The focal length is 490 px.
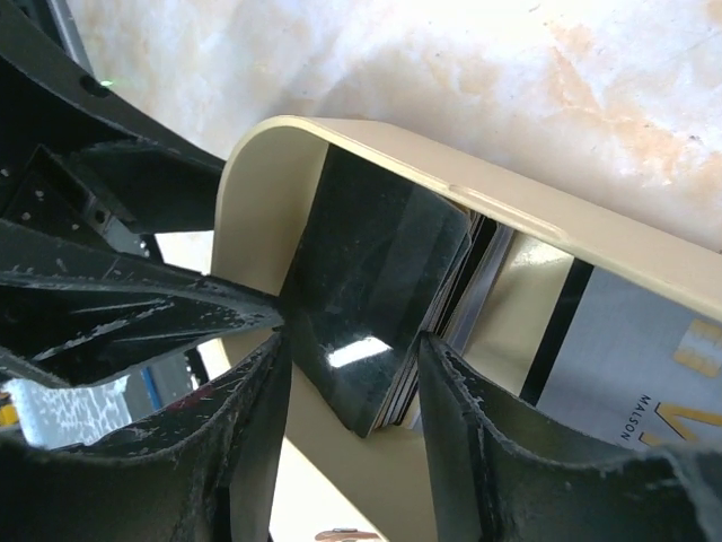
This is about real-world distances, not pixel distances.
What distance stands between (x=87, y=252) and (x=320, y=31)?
0.11 metres

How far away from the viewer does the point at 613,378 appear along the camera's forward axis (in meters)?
0.12

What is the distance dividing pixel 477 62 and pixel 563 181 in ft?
0.14

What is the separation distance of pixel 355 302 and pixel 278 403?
0.143 feet

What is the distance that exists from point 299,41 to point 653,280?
154 mm

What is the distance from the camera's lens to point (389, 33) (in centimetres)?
15.4

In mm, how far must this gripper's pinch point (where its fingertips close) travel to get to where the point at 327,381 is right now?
26

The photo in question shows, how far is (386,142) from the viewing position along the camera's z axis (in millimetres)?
123

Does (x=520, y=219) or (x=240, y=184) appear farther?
(x=240, y=184)

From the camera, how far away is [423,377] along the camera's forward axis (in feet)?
0.43

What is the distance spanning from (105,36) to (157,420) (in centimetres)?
29.1

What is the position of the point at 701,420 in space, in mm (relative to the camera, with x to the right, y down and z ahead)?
(74, 33, 104)

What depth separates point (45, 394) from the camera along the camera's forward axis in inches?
21.56

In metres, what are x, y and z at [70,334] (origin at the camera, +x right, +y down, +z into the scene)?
(-0.092, 0.020, 0.154)

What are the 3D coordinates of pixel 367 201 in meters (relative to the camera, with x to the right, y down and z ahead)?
(0.002, -0.020, 0.141)

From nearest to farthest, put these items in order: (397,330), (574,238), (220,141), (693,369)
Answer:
(574,238), (693,369), (397,330), (220,141)

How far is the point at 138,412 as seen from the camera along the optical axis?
358mm

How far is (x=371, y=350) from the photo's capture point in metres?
0.15

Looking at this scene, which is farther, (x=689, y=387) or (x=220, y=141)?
(x=220, y=141)

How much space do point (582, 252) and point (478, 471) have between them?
3.9cm

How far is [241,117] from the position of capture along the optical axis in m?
0.21

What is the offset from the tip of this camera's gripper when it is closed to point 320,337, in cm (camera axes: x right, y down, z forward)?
(-1.1, 0.1, 1.7)

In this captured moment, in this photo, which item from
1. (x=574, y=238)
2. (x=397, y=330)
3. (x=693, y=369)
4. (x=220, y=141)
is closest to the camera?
(x=574, y=238)

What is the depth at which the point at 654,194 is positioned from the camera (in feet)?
0.37

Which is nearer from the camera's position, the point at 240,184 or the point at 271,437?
the point at 271,437

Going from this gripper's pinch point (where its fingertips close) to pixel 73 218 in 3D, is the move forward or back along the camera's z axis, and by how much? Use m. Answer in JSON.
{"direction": "forward", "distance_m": 0.031}

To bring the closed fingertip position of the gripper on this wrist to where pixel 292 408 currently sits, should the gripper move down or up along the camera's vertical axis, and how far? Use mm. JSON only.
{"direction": "down", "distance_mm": 25}
